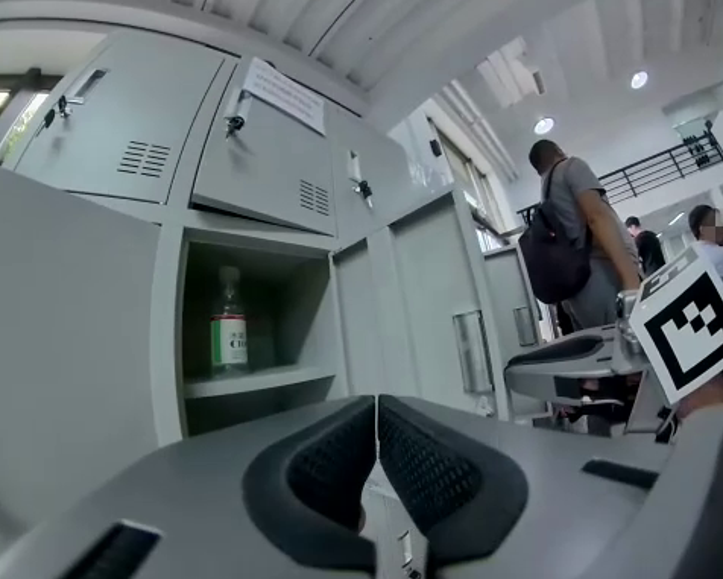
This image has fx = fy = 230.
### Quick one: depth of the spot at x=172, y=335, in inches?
~9.3 in

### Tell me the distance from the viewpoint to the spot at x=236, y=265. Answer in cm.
~41.5 cm

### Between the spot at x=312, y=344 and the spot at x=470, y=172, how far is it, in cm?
~582.5 cm

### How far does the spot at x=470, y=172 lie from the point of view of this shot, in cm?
~477.1 cm

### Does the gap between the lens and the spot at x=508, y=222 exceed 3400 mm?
Yes

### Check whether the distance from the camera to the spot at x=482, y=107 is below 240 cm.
No

